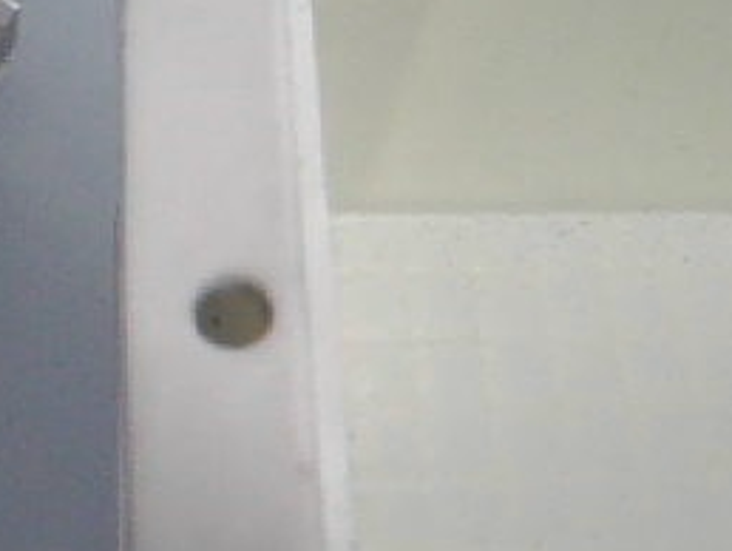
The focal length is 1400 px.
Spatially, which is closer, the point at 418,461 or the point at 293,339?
the point at 293,339

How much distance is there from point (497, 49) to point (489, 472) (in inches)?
4.12

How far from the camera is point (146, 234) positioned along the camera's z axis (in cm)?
10.4

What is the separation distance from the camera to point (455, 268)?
0.351 m

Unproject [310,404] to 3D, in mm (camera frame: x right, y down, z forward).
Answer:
(-4, 9, 100)

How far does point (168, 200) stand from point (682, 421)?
0.259 meters

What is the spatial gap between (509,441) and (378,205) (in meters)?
0.066

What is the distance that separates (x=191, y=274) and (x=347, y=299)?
0.819ft

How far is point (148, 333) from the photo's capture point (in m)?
0.102

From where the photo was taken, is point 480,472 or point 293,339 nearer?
point 293,339

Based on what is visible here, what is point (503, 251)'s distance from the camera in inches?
13.86

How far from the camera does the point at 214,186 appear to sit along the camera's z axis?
10.6 cm

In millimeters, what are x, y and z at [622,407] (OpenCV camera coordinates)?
(61, 32, 343)

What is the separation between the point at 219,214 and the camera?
0.105 meters

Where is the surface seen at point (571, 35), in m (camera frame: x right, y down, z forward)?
(0.040, -0.046, 0.281)

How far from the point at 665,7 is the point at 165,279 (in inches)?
7.68

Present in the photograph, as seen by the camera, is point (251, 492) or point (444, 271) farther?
point (444, 271)

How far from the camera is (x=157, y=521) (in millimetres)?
97

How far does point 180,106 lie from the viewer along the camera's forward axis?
0.357 feet

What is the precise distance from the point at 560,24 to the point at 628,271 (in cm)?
9.7

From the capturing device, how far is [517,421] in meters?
0.339
